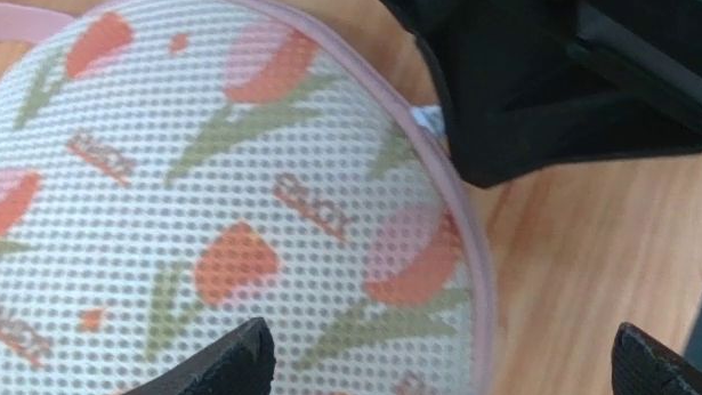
Question: Camera-to-desk located at x=561, y=280 range? In m, please.
Answer: 0.225

Question: What's the depth to point x=666, y=322? In m, please.
Answer: 0.215

Question: Report the depth difference of point x=478, y=191 with respect to point x=144, y=134. In m, please.
Answer: 0.033

Question: which one is more distant point x=698, y=276 or point x=122, y=378
Answer: point x=698, y=276

Question: how far away is point x=478, y=191 from the desk located at x=561, y=280
In m, please.
Answer: 0.038

